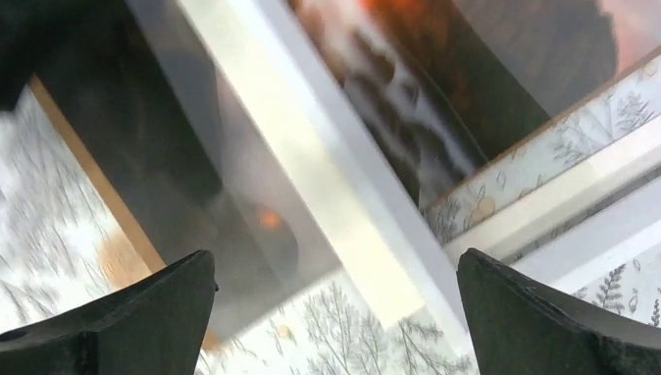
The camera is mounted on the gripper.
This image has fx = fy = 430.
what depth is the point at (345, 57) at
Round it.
0.26 m

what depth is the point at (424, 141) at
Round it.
0.25 m

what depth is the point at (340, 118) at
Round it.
0.26 m

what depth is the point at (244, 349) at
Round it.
0.27 m

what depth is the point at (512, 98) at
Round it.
0.24 m

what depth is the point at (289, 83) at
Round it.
0.26 m

